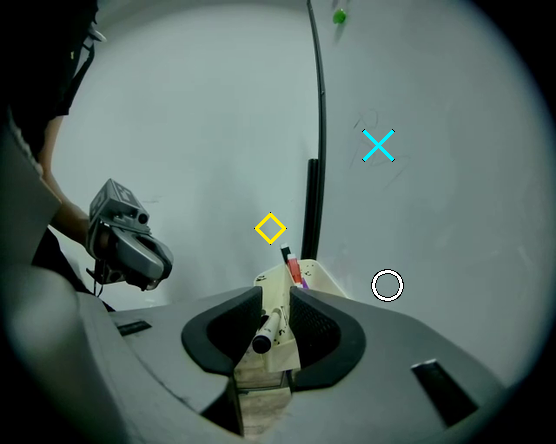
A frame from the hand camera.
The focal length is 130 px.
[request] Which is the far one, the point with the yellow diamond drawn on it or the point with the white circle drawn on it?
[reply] point with the yellow diamond drawn on it
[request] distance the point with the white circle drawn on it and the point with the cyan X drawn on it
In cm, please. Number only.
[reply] 12.0
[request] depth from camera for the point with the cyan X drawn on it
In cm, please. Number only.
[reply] 9.0
